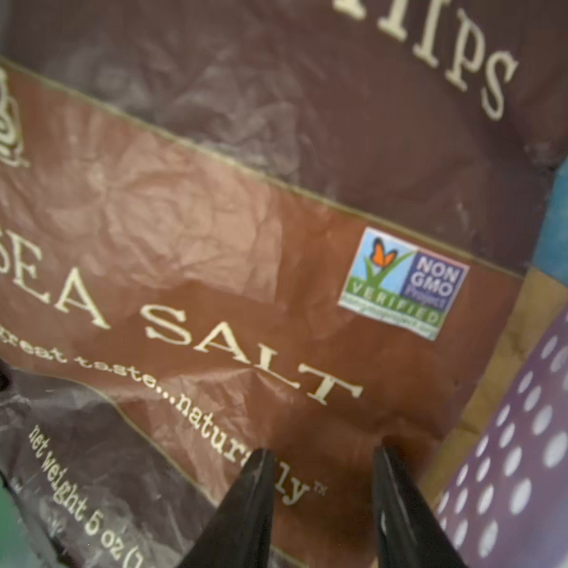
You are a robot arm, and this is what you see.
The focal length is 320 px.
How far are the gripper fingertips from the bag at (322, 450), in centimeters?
0.7 centimeters.
